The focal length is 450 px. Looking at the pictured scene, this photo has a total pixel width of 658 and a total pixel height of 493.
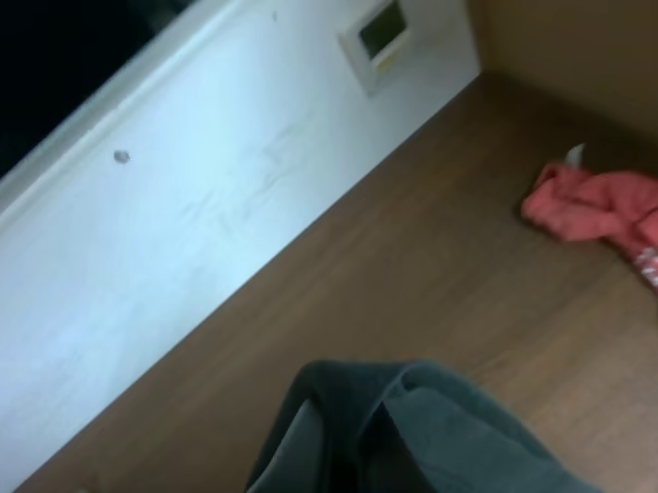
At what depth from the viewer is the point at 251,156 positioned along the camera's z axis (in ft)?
2.271

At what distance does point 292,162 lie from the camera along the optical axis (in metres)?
0.736

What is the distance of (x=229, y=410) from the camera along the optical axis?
72.1cm

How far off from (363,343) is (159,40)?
49.9 centimetres

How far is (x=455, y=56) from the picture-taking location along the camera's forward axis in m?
0.775

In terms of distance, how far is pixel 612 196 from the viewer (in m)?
0.562

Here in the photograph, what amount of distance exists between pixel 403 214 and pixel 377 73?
0.233 meters

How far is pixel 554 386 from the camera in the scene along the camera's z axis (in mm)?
527

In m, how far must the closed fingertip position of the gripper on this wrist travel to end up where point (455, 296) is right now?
0.575

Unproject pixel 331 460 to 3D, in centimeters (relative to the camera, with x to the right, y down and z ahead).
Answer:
(0.0, 3.2, 6.7)

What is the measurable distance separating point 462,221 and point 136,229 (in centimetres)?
49.8

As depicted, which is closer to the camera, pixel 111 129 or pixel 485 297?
pixel 111 129

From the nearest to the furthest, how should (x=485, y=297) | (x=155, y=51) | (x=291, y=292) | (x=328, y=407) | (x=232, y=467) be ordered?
(x=328, y=407)
(x=155, y=51)
(x=485, y=297)
(x=232, y=467)
(x=291, y=292)

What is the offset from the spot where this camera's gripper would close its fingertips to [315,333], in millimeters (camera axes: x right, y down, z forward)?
(-23, 105, 623)

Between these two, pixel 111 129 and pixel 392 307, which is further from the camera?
pixel 392 307

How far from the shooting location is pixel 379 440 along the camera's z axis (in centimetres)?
6.7

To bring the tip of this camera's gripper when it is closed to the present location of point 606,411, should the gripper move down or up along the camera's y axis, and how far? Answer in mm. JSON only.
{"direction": "down", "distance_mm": 153}

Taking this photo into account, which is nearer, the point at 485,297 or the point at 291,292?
the point at 485,297

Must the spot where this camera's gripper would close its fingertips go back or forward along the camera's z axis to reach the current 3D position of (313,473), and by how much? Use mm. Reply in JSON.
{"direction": "back", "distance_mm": 36}

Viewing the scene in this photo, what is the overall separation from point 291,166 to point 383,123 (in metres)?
0.185

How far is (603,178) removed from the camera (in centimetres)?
57.9

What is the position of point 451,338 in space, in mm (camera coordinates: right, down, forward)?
(171, 128, 613)

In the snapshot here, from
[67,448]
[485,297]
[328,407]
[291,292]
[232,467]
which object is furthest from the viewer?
[67,448]

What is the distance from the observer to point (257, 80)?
623mm

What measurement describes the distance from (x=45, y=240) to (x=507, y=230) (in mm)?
651

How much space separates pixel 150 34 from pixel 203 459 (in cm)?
62.0

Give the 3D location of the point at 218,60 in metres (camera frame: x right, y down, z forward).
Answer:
(-0.144, -0.243, 0.583)
